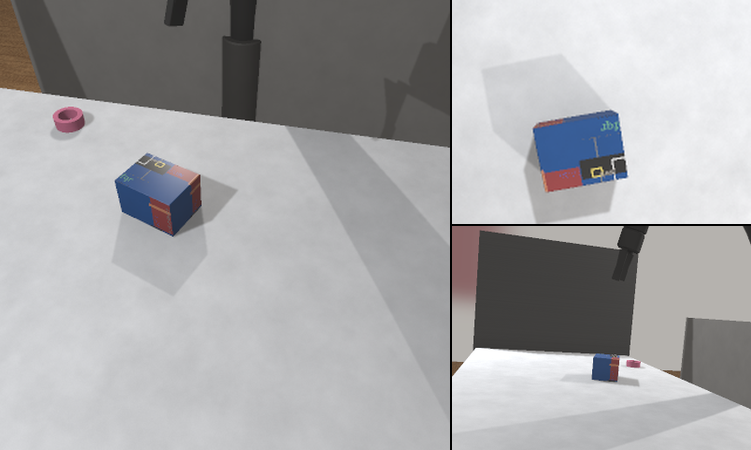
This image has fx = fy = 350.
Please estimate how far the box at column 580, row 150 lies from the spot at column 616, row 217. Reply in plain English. Looks like 4.8 in.
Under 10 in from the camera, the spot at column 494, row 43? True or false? false
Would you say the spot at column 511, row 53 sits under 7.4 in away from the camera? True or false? false
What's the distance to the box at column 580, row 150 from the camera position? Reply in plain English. Somewhere near 13.7 in.
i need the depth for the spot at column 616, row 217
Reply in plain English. Roughly 16.5 in.
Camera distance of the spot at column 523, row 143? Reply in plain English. Its depth is about 15.8 in.
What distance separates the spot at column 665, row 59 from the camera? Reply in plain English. About 16.2 in from the camera.
